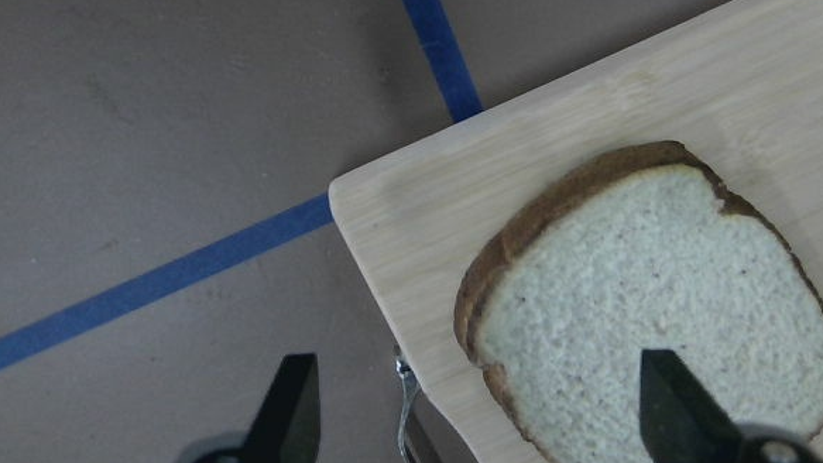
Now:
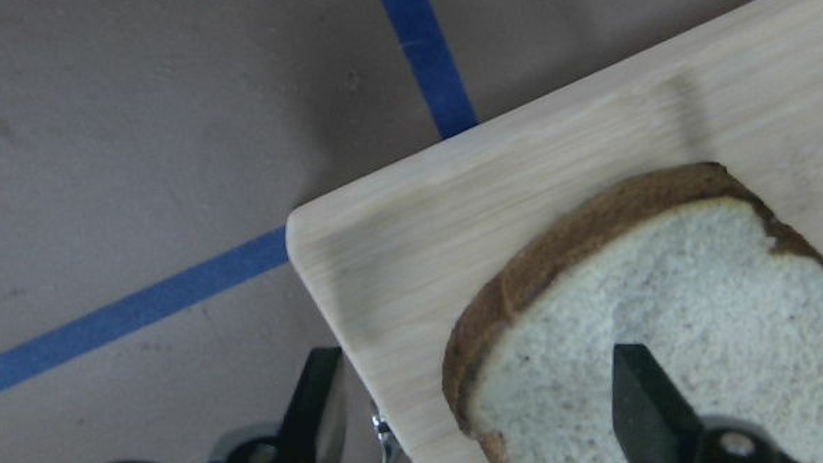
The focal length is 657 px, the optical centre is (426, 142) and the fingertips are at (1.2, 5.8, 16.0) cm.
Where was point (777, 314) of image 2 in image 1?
[730, 267]
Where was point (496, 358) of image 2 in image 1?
[498, 297]
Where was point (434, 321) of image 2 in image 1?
[447, 270]
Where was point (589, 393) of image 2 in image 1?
[575, 332]
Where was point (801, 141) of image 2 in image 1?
[746, 125]
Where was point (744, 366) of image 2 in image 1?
[706, 313]
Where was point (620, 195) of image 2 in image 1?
[596, 164]
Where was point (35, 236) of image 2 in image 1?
[129, 196]
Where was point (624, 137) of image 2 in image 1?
[600, 119]
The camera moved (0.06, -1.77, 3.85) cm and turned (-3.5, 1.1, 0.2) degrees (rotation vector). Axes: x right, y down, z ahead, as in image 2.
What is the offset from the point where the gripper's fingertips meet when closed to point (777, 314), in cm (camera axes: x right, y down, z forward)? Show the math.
In image 1: (730, 267)
Lens distortion: small
With the camera's turn undone = (730, 267) rotated by (3.5, -1.1, -0.2) degrees = (712, 224)
Disparity in y = 224 - 314 = -90 px
Pixels from centre = 224 - 142 = 82 px
Depth = (focal length × move down - pixels from centre × move ahead) / disparity = (657 × (-1.77) - 82 × 3.85) / (-90) = (-1162.89 - 315.7) / (-90) = -1478.59 / (-90) = 16.4 cm
Right of the camera = (x - centre x) × depth / focal length = (777 - 426) × 16.4 / 657 = 8.8 cm
Down from the camera = (y - centre y) × depth / focal length = (314 - 142) × 16.4 / 657 = 4.3 cm
Offset = (right, down, depth) - fingertips = (8.8, 4.3, 16.4) - (1.2, 5.8, 16.0) = (7.6, -1.5, 0.4) cm
Is that point where the fingertips would close? no
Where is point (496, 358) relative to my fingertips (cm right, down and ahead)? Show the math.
In image 1: (498, 297)
Lens distortion: small
With the camera's turn undone = (498, 297) rotated by (3.5, -1.1, -0.2) degrees = (485, 255)
Disparity in y = 255 - 358 = -103 px
Pixels from centre = 255 - 142 = 113 px
Depth = (focal length × move down - pixels from centre × move ahead) / disparity = (657 × (-1.77) - 113 × 3.85) / (-103) = (-1162.89 - 435.05) / (-103) = -1597.94 / (-103) = 15.5 cm
Right of the camera = (x - centre x) × depth / focal length = (496 - 426) × 15.5 / 657 = 1.7 cm
Down from the camera = (y - centre y) × depth / focal length = (358 - 142) × 15.5 / 657 = 5.1 cm
Offset = (right, down, depth) - fingertips = (1.7, 5.1, 15.5) - (1.2, 5.8, 16.0) = (0.5, -0.7, -0.5) cm
Is that point where the fingertips would close? yes
